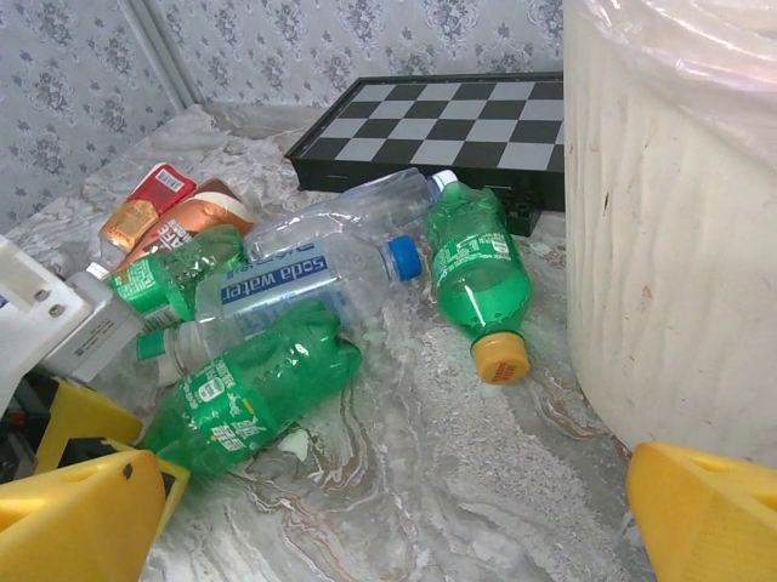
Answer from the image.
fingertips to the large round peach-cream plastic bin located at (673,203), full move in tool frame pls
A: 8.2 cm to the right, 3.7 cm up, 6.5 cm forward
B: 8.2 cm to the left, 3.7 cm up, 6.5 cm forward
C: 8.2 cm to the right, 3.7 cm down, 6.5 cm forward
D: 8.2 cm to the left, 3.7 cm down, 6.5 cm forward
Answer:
A
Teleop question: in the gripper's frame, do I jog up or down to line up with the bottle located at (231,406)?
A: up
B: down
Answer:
B
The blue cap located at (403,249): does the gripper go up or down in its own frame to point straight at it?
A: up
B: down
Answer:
B
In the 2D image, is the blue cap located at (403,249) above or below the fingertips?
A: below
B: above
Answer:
B
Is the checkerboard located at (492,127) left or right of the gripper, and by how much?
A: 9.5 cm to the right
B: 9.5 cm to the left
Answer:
A
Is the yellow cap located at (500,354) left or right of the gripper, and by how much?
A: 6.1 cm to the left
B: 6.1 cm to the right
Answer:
B
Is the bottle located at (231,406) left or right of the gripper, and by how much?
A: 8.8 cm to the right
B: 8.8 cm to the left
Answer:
B
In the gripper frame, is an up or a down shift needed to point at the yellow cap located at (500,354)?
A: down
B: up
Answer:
A
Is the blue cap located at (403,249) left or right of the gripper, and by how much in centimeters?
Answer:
1.0 cm to the right
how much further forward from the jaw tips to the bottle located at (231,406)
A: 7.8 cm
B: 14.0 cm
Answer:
B
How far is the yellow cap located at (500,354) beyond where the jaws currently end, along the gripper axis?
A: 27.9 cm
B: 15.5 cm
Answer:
B
